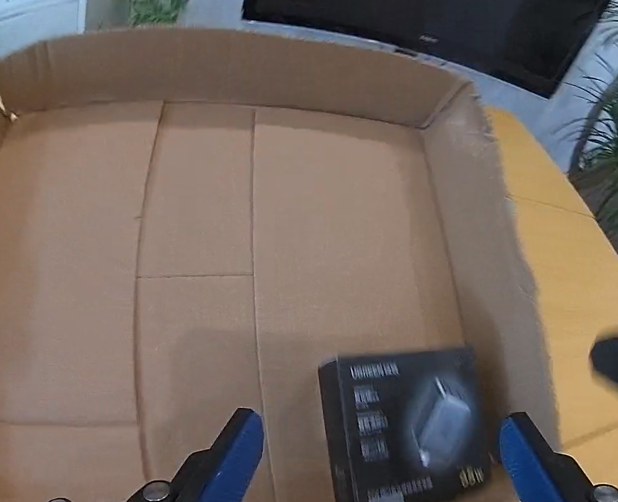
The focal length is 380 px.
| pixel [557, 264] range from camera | 47.7 cm |
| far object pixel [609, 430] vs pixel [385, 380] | pixel [609, 430] |
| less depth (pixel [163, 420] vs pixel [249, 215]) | pixel [163, 420] |
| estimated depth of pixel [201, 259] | 28.1 cm |
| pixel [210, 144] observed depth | 31.4 cm |
